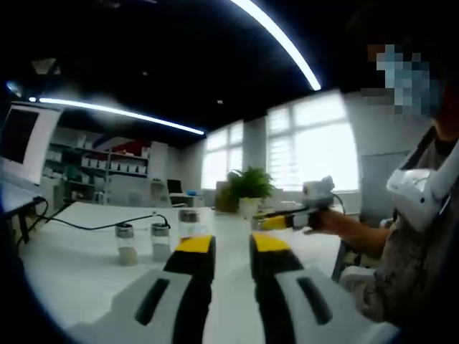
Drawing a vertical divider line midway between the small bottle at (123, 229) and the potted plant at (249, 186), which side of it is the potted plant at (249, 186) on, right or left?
right

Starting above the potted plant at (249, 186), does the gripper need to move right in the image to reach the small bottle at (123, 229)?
no

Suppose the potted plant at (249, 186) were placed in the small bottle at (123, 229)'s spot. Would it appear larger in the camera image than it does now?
yes

